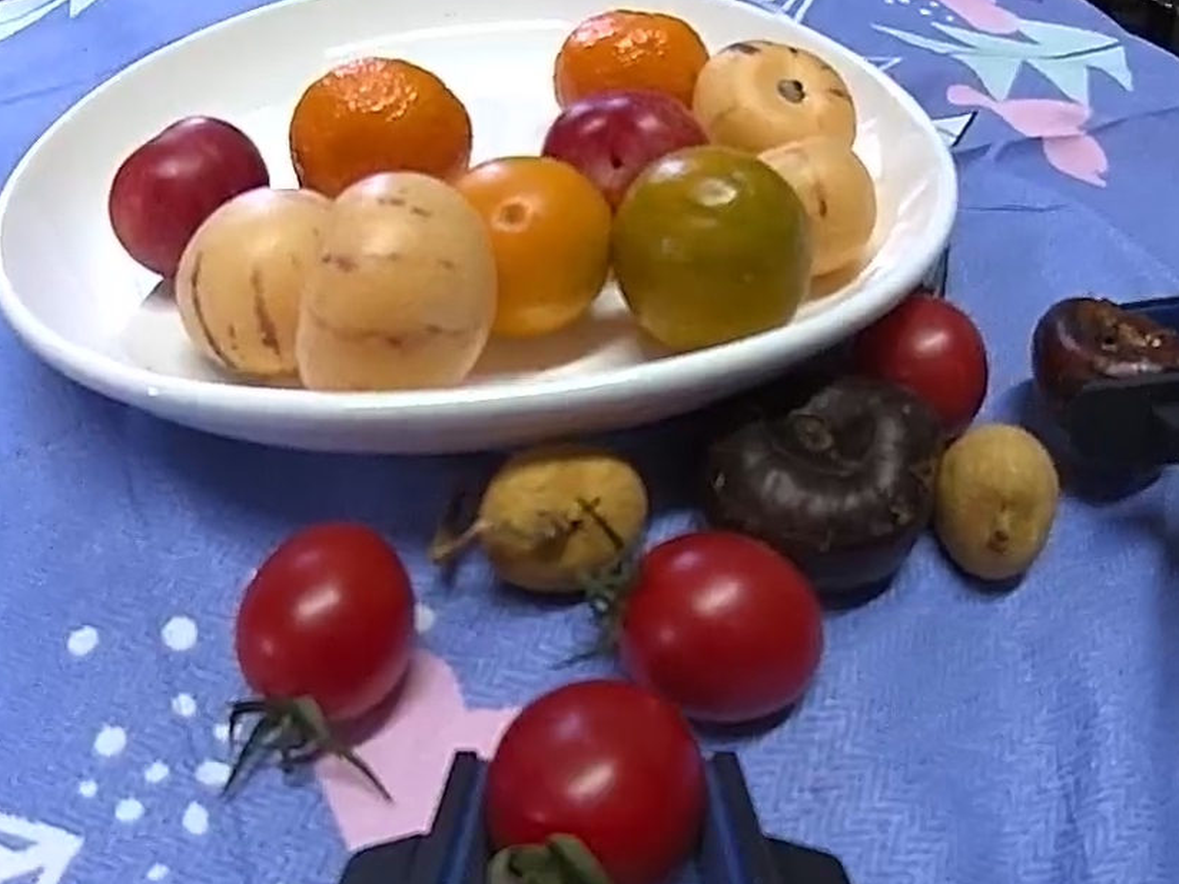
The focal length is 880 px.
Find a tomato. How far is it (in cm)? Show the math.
Position in the image: (721, 625)
Edge pixels: (632, 585), (813, 671)
Apparent span = sqrt((813 - 632)**2 + (671 - 585)**2) = 200 px
True span ~ 3.1 cm
Depth = focal length * true span / apparent span = 880 * 3.1 / 200 = 13.6 cm
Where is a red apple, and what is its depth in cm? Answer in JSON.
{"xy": [189, 166], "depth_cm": 17.2}
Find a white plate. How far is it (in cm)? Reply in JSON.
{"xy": [77, 302], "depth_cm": 17.7}
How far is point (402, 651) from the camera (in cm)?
13.4
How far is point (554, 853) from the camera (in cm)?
10.1
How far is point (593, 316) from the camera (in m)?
0.187
